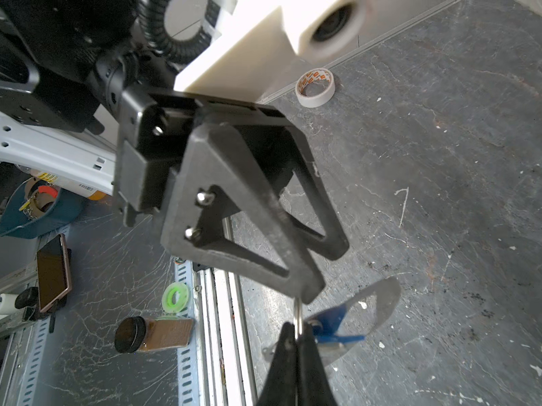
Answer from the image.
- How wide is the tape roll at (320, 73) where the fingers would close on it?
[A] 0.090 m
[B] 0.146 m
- A
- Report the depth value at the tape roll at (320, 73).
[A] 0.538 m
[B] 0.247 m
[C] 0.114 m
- A
